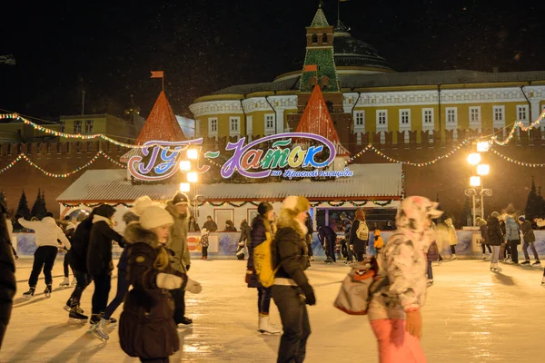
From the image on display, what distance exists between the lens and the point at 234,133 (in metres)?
58.2

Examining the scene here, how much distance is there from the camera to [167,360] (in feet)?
16.6

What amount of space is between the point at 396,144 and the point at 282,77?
21.2 meters

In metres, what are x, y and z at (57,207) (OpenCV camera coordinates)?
(-12.24, 1.48, 44.09)

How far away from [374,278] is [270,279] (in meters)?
1.39

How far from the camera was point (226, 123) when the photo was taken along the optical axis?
58594 mm

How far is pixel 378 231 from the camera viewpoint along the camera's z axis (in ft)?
58.8

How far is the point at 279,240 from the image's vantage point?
6418 millimetres

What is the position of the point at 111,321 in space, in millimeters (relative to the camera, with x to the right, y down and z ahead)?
(-2067, 1799, 9922)

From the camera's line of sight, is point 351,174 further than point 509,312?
Yes

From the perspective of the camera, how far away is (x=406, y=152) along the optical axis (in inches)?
1668

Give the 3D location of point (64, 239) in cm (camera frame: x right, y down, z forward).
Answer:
(-347, 96, 1288)

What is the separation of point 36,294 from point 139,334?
31.3ft

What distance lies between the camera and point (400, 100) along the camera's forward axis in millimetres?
54906

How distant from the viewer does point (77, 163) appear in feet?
148

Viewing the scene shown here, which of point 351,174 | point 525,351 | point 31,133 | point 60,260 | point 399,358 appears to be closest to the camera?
point 399,358

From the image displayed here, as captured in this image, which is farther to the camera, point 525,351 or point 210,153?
point 210,153

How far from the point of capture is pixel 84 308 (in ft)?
38.8

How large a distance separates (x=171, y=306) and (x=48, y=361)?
2810 millimetres

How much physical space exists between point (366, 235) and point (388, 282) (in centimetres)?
1410

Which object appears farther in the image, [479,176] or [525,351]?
[479,176]

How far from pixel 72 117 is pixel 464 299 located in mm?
56645

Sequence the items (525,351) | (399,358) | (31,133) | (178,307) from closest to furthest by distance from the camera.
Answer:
(399,358) → (525,351) → (178,307) → (31,133)
